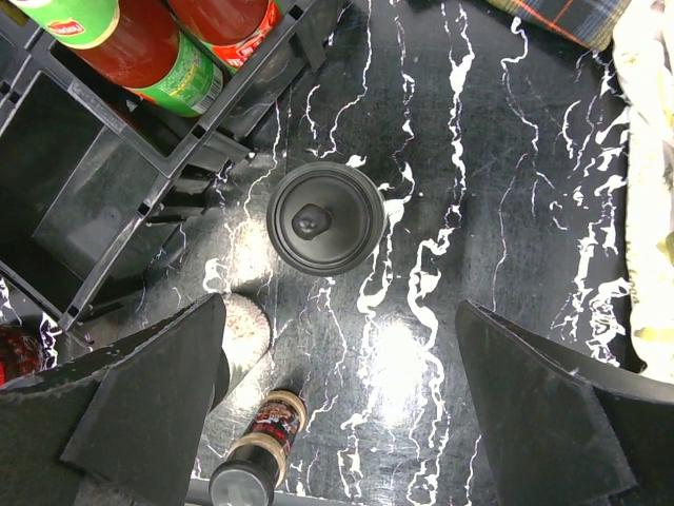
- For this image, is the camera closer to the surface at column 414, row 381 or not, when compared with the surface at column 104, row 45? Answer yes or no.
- no
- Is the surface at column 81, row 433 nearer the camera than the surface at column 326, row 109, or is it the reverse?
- the surface at column 81, row 433
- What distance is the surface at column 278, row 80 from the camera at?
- 11.5in
